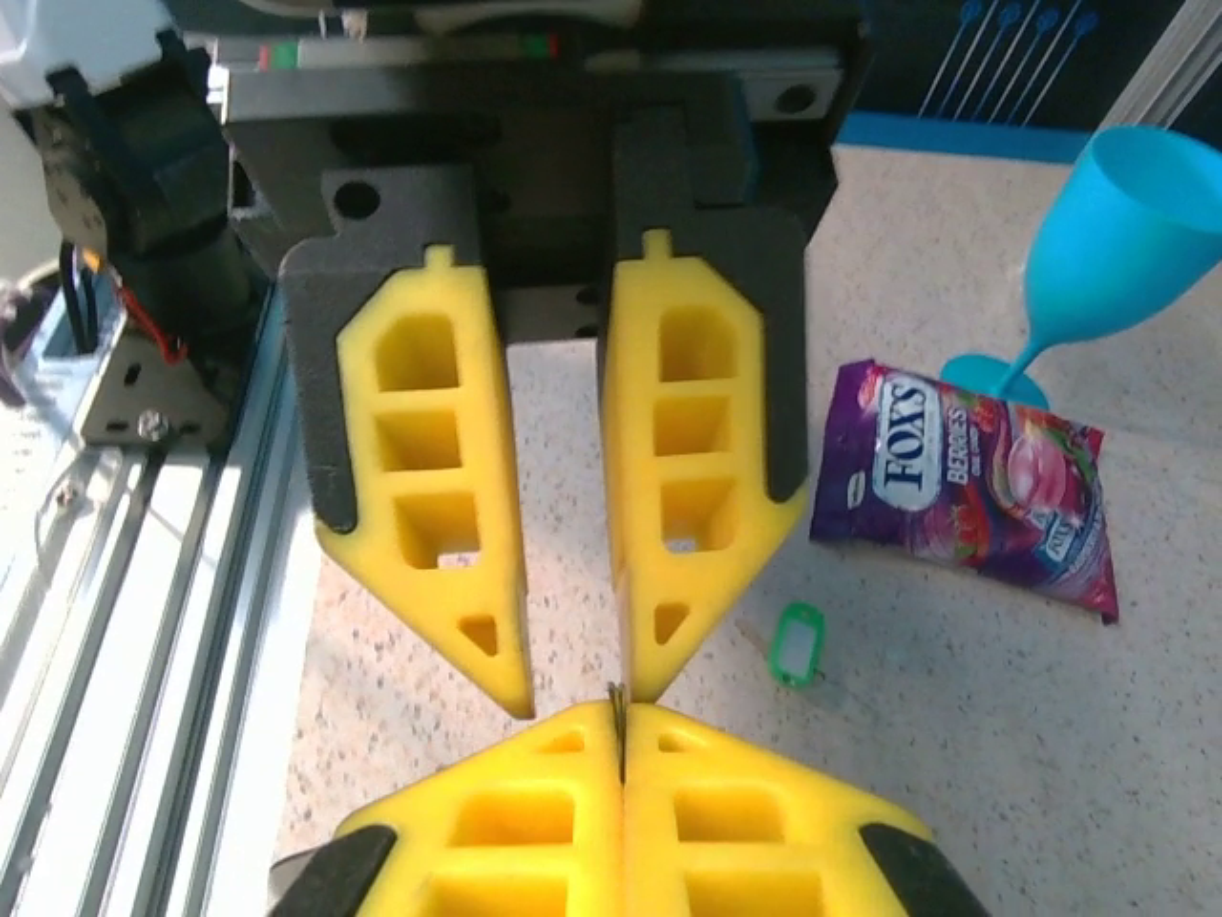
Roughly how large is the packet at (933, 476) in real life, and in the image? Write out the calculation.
True span ≈ 15.5 cm
Edge pixels: (822, 445), (1104, 524)
Span in pixels = √((1104 − 822)² + (524 − 445)²) = 293 px
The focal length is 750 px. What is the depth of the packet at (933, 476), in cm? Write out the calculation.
Distance from the camera = focal length × true span ÷ span in pixels = 750 × 15.5 ÷ 293 = 39.7 cm
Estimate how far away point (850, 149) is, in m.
0.64
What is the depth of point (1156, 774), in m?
0.35
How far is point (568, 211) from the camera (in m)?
0.12
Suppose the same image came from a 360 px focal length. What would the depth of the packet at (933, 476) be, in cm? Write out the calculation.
Distance from the camera = focal length × true span ÷ span in pixels = 360 × 15.5 ÷ 293 = 19.0 cm
